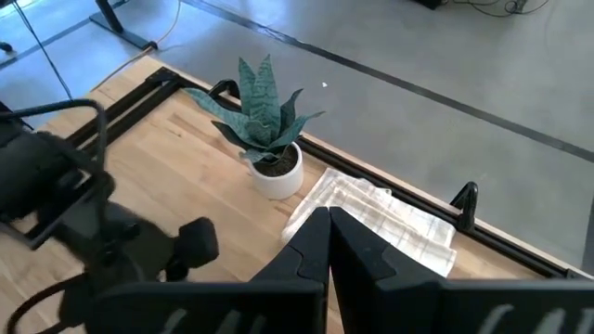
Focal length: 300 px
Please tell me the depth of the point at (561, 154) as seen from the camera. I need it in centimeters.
163.4 cm or so.
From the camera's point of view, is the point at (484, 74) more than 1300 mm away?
yes
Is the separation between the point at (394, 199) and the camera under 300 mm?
no
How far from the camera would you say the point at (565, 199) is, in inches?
Close to 58.5 in.
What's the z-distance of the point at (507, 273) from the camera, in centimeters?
The depth is 48.9 cm.
